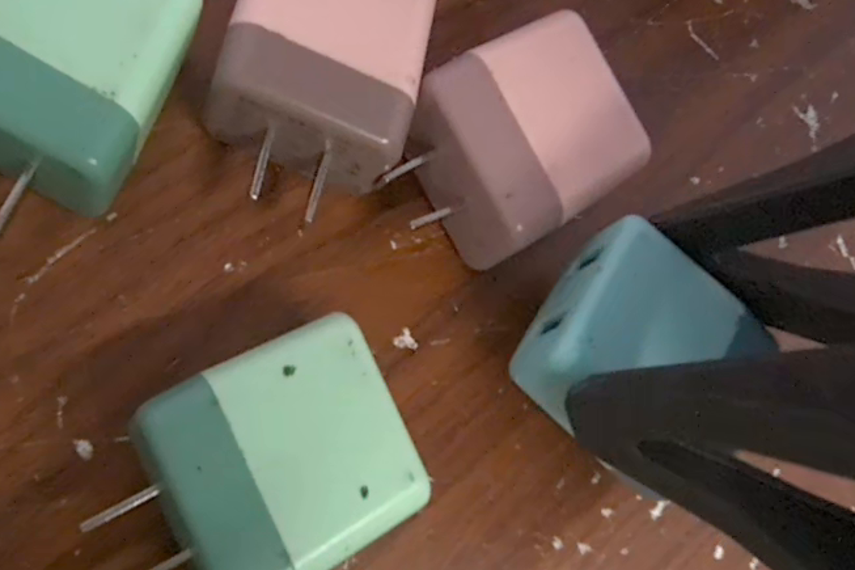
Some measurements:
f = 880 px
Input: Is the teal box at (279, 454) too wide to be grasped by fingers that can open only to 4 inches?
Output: no
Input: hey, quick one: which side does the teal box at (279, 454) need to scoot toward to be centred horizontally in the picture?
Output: right
